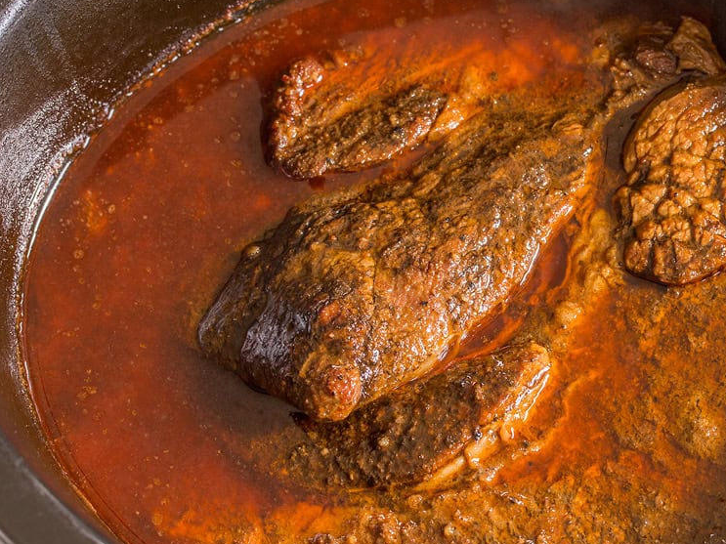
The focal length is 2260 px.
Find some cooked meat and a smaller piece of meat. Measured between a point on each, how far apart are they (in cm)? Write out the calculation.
Cooked meat: at (686, 484), depth ≈ 50.8 cm
Smaller piece of meat: at (424, 423), depth ≈ 51.5 cm
Difference in the image plane ≈ 6.1 cm
Depth difference = 51.5 − 50.8 = 0.7 cm
Total distance = √(difference in the image plane² + depth difference²) = √(6.1² + 0.7²) = 6.1 cm
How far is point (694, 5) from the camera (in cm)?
58.2
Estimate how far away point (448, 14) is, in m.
0.582
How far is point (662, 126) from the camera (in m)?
0.546
